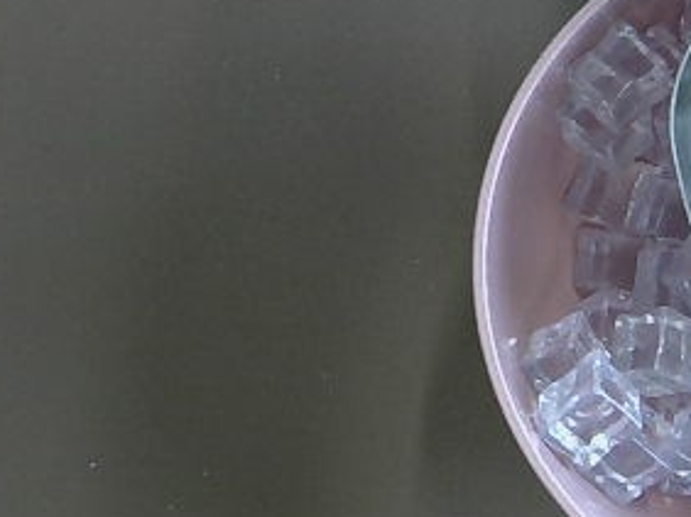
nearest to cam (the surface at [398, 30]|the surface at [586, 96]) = surface at [586, 96]
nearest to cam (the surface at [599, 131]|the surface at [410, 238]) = surface at [599, 131]
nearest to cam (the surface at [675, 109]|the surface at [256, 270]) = surface at [675, 109]
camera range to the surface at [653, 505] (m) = 0.357
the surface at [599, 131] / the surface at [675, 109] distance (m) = 0.043
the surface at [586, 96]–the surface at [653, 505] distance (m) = 0.129
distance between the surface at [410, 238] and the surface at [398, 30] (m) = 0.076
